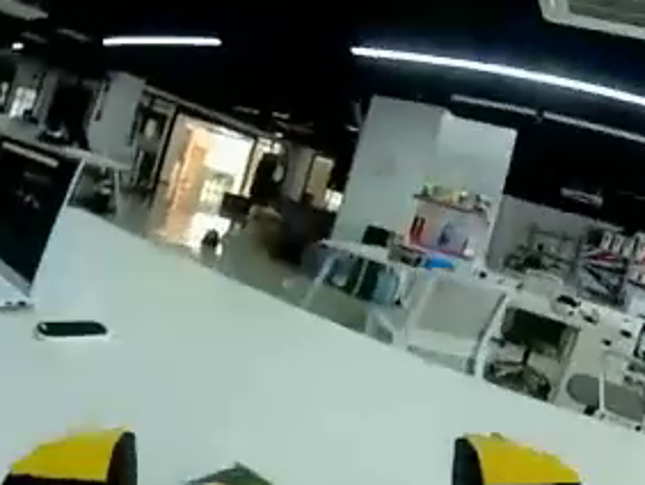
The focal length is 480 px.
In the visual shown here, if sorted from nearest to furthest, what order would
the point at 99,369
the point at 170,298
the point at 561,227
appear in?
the point at 99,369 → the point at 170,298 → the point at 561,227

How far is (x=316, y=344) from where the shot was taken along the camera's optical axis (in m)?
1.048

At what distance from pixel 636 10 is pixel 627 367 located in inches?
70.04

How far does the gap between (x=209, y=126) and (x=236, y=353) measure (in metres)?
4.130

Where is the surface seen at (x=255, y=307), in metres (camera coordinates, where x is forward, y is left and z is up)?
(1.188, 0.166, -0.163)

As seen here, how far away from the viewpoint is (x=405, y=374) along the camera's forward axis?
992 mm

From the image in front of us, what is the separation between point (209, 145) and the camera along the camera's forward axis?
4.653m

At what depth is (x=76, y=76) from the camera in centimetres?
448.9

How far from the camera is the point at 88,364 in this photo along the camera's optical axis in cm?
59.6

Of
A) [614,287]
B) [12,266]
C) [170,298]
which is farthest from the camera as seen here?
[614,287]

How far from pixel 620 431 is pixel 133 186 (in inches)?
187.13

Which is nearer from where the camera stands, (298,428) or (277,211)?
(298,428)

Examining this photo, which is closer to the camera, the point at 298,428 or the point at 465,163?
the point at 298,428

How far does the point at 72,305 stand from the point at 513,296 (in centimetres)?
199.0

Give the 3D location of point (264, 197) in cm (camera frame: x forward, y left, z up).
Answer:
(462.9, 56.1, 43.0)

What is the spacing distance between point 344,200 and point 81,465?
420.8 centimetres

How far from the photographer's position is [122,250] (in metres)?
1.360

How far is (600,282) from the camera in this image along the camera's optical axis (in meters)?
3.806

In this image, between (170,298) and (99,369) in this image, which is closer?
(99,369)

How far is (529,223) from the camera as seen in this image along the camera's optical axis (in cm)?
423.3

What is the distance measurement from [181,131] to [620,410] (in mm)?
4402

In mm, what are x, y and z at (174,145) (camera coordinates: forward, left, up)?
(4655, 1487, 979)

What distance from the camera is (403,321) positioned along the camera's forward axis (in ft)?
6.737
